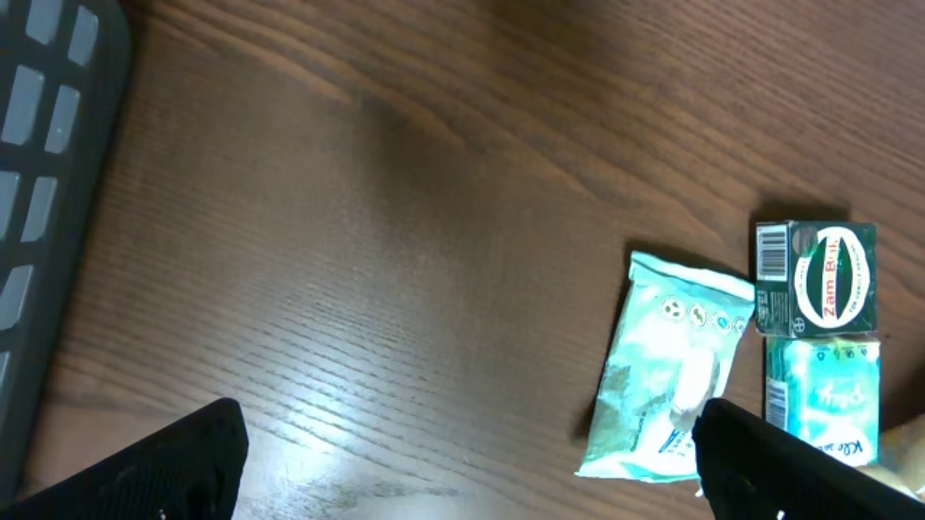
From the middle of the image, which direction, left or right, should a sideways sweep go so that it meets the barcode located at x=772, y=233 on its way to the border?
right
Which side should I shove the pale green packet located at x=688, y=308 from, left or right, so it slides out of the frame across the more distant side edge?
right
